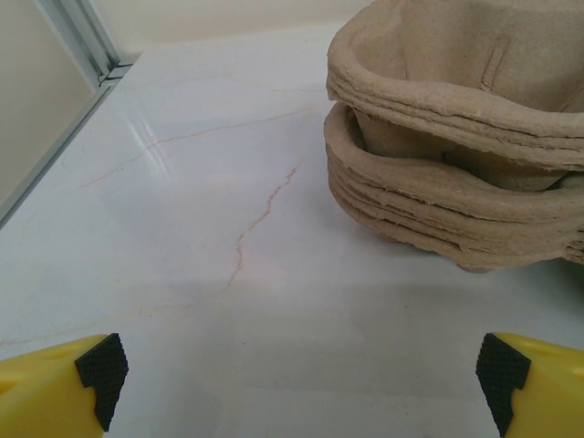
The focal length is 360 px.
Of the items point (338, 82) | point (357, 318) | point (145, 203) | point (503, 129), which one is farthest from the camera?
point (145, 203)

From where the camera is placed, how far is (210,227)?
0.709 feet

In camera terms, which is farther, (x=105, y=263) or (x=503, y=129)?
(x=105, y=263)

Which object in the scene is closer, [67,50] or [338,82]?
[338,82]

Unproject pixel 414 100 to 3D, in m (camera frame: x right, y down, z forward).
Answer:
(0.035, -0.034, 0.102)

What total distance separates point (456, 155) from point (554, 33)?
78 mm

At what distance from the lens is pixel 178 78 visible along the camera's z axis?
355 mm

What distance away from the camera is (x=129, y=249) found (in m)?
0.216

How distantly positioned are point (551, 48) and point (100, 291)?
24.4 cm

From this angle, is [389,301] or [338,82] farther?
[389,301]

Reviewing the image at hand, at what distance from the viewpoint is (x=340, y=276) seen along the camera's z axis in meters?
0.180

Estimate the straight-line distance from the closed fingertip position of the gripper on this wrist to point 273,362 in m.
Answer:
0.071

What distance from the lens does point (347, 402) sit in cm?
14.3

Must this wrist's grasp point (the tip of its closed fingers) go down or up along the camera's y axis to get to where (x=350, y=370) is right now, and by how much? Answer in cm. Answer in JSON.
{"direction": "down", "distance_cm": 2.9}

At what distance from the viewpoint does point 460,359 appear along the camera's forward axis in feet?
0.479

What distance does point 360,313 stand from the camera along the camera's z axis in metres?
0.166

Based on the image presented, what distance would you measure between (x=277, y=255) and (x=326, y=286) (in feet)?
0.106

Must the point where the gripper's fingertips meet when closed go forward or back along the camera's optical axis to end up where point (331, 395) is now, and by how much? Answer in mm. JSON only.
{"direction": "forward", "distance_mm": 52}

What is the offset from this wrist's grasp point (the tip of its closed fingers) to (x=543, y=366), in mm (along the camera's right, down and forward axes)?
(48, -5, -23)

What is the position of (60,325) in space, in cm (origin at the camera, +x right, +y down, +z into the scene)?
(-12.3, 5.7, 18.9)

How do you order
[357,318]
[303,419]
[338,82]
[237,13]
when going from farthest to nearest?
1. [237,13]
2. [357,318]
3. [303,419]
4. [338,82]

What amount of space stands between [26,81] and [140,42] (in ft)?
0.448

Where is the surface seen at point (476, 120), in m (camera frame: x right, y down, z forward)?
(0.050, -0.026, 0.096)

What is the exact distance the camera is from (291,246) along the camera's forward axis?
0.197 metres

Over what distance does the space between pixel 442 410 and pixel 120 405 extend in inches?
5.29

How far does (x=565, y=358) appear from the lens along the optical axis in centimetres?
7.4

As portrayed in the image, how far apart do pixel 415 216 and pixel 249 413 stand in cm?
10.3
